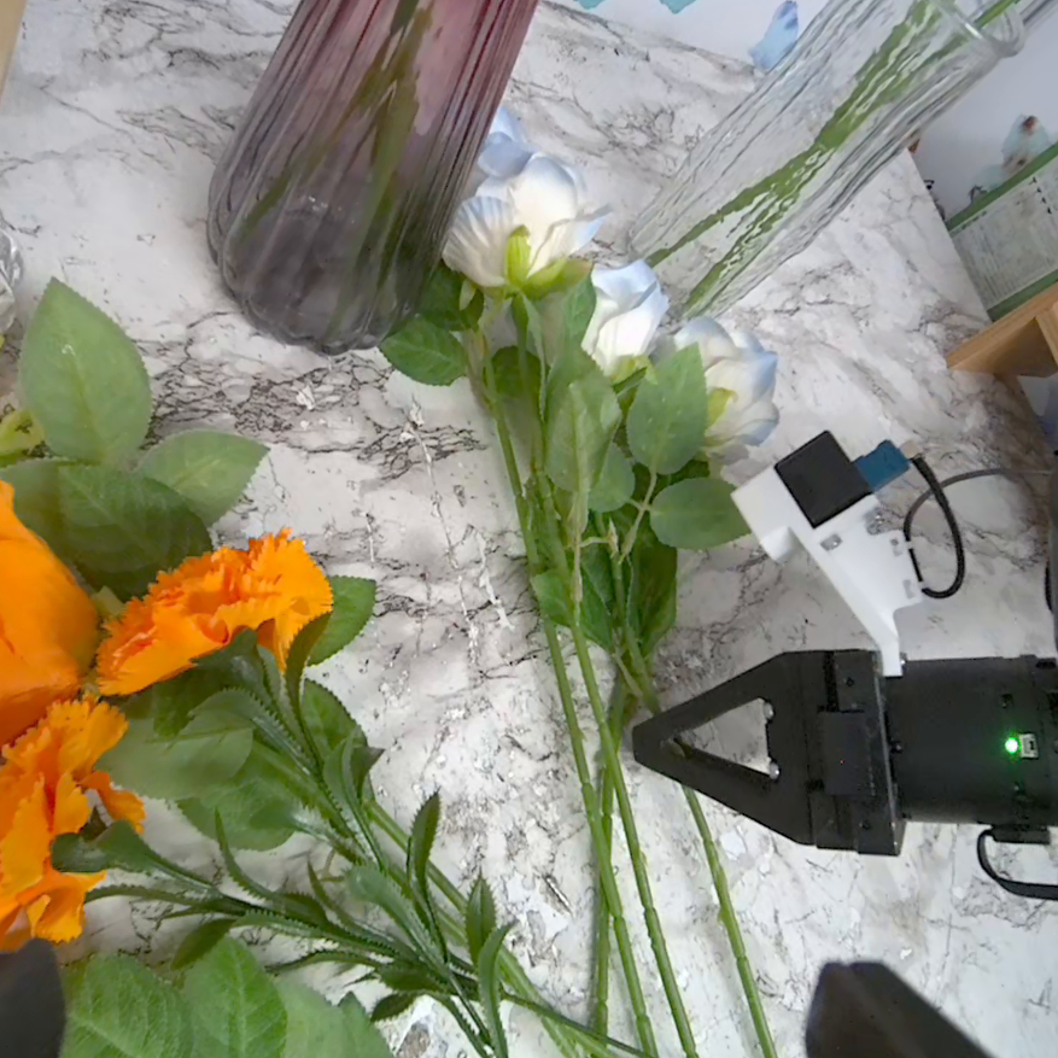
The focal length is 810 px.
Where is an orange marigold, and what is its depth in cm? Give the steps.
Position in the image: (240, 590)
Opposite edges: (103, 643), (330, 585)
Apparent span = √((330 − 103)² + (643 − 585)²) = 234 px
Actual span ≈ 6.8 cm
Distance = focal length × actual span ÷ apparent span = 810 × 6.8 ÷ 234 = 23.5 cm
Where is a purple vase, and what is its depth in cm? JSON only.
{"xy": [344, 168], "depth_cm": 29.4}
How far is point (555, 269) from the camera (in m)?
0.356
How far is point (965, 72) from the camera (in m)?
0.369
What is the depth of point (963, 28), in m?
0.351
